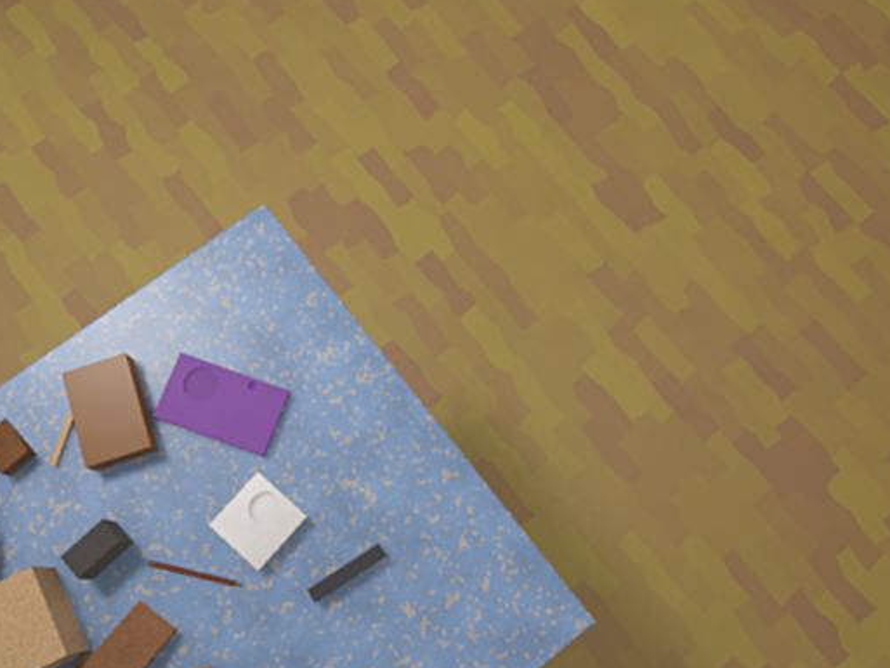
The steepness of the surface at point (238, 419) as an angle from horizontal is 0 degrees.
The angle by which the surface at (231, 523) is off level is 0 degrees.
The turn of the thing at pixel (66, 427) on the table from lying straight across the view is 75 degrees.
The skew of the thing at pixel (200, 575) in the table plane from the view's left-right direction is 13 degrees.
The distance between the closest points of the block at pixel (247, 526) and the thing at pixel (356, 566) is 6 centimetres.
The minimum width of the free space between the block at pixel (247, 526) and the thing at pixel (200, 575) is 3 centimetres.
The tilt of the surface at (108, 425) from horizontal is 0 degrees.
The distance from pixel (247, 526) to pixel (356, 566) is 15 centimetres.
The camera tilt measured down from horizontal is 74 degrees.
